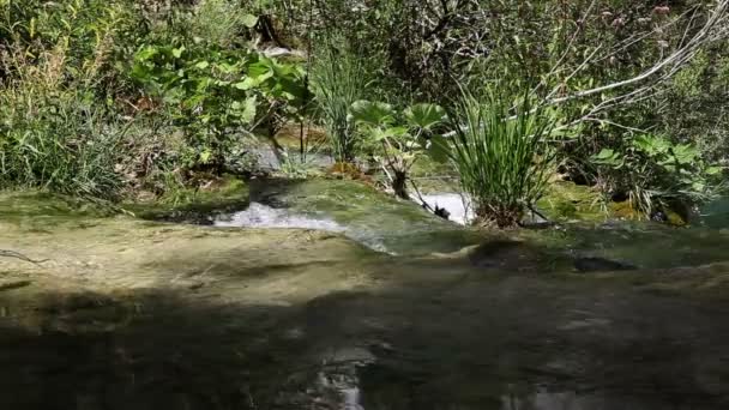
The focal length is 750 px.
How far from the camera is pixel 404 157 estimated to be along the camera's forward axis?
5.61m

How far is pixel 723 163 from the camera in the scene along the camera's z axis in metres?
9.80

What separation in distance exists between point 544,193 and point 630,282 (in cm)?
284

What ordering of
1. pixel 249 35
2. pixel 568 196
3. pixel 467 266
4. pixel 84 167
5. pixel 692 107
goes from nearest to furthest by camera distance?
pixel 467 266
pixel 84 167
pixel 568 196
pixel 692 107
pixel 249 35

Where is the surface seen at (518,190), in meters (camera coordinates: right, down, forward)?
(0.95, -0.09, 4.63)

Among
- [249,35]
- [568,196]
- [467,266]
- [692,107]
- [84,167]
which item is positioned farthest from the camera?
[249,35]

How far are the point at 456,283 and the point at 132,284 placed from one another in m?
1.16

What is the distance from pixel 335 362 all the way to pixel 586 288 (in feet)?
3.44

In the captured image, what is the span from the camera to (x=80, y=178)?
4.85 m

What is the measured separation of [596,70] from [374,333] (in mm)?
5353

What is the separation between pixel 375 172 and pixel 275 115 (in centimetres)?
136

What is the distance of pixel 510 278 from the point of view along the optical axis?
2.69 m

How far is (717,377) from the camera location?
5.53 ft

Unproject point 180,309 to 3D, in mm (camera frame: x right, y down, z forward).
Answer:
(-574, 327, 2350)

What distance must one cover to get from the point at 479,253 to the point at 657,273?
0.98 meters

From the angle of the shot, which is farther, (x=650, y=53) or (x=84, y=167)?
(x=650, y=53)

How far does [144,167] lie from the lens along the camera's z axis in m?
5.56

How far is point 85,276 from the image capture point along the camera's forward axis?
2.80m

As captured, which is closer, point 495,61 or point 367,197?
point 367,197

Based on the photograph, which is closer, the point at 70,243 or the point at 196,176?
the point at 70,243

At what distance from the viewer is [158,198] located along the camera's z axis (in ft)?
17.5

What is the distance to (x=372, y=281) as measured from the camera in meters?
2.70

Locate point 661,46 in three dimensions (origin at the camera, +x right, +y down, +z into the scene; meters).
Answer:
(2.43, -1.30, 6.17)
